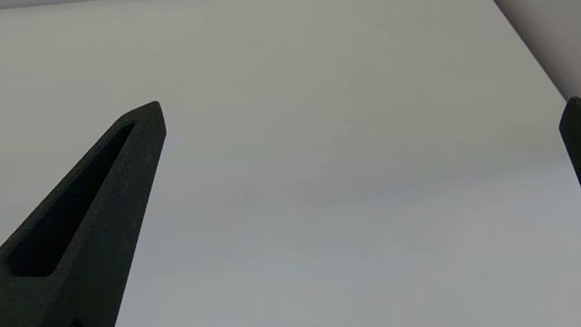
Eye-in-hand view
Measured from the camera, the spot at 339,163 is 0.401 m away.
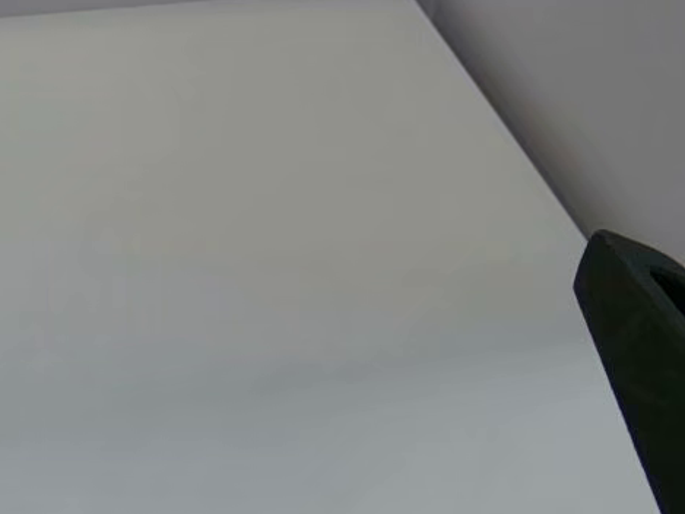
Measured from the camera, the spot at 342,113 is 0.570 m away.
